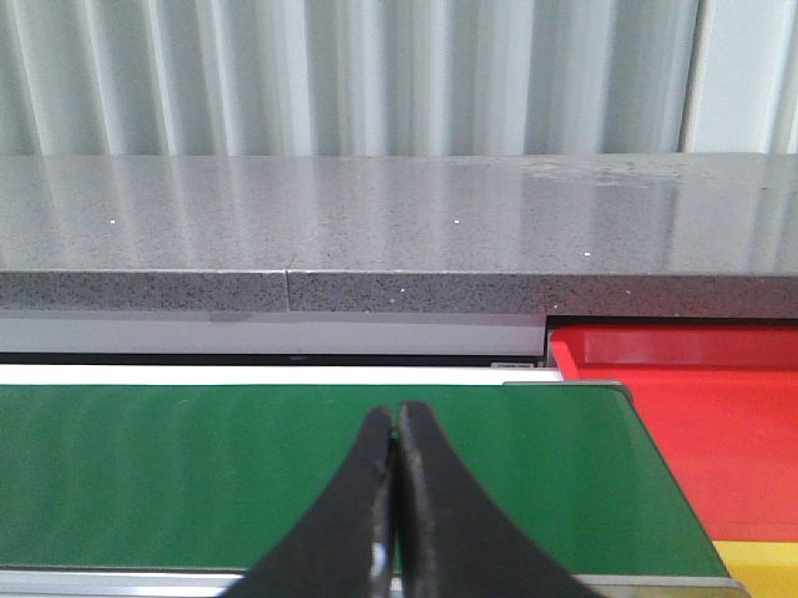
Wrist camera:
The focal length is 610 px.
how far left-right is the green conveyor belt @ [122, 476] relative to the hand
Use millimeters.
Left by 143mm.
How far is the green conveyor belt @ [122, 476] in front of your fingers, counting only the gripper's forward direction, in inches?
6.4in.
